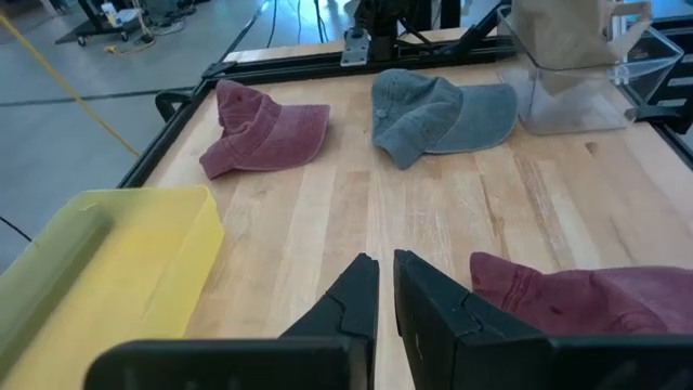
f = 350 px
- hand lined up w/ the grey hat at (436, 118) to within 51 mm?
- No.
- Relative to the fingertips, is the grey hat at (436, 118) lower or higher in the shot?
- Higher.
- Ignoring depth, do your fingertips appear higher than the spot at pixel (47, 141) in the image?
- No.
